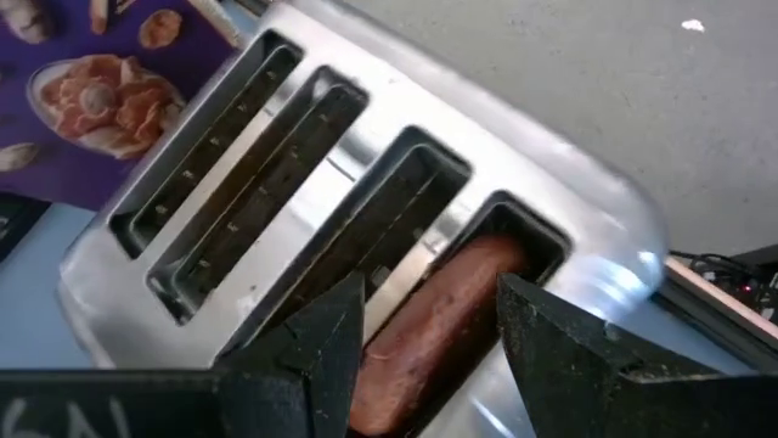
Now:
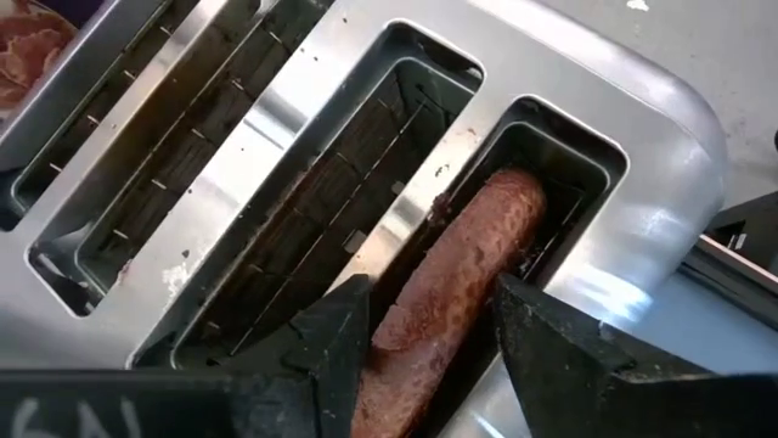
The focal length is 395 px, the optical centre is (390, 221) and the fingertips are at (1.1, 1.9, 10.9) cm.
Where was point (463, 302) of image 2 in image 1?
[436, 331]
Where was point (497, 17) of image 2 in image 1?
[484, 130]
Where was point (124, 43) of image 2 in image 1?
[214, 118]
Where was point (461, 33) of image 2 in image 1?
[458, 138]
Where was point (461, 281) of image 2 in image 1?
[435, 317]
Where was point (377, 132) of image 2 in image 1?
[398, 195]
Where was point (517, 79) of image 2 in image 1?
[497, 176]
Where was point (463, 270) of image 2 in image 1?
[437, 310]
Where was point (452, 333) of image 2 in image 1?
[427, 352]
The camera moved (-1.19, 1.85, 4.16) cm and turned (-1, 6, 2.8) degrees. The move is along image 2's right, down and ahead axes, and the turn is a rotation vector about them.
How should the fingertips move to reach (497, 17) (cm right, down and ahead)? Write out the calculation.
In image 1: (484, 130)
Lens distortion: small
With the camera's turn undone = (484, 130) rotated by (1, -6, -2.8) degrees = (437, 121)
Parallax in y = 121 − 17 = 104 px
Pixels from centre = 121 − 221 = -100 px
Depth = (focal length × move down − pixels from centre × move ahead) ÷ parallax = (395 × 1.85 − (-100) × 4.16) ÷ 104 = (730.75 − (-416)) ÷ 104 = 1146.75 ÷ 104 = 11.0 cm
Right of the camera = (x − centre x) × depth ÷ focal length = (497 − 390) × 11.0 ÷ 395 = 3.0 cm
Down from the camera = (y − centre y) × depth ÷ focal length = (17 − 221) × 11.0 ÷ 395 = -5.7 cm
From the fingertips = (right, down, depth) − fingertips = (3.0, -5.7, 11.0) − (1.1, 1.9, 10.9) = (1.9, -7.6, 0.1) cm
Is that point where the fingertips would close? no
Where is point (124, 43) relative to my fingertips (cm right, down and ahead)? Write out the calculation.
In image 1: (214, 118)
Lens distortion: small
With the camera's turn undone = (214, 118) rotated by (1, -6, -2.8) degrees = (155, 115)
Parallax in y = 115 − 43 = 72 px
Pixels from centre = 115 − 221 = -106 px
Depth = (focal length × move down − pixels from centre × move ahead) ÷ parallax = (395 × 1.85 − (-106) × 4.16) ÷ 72 = (730.75 − (-440.96)) ÷ 72 = 1171.71 ÷ 72 = 16.3 cm
Right of the camera ≈ -11.2 cm
Down from the camera ≈ -7.4 cm
From the fingertips = (right, down, depth) − fingertips = (-11.2, -7.4, 16.3) − (1.1, 1.9, 10.9) = (-12.3, -9.3, 5.4) cm
Is that point where the fingertips would close? no
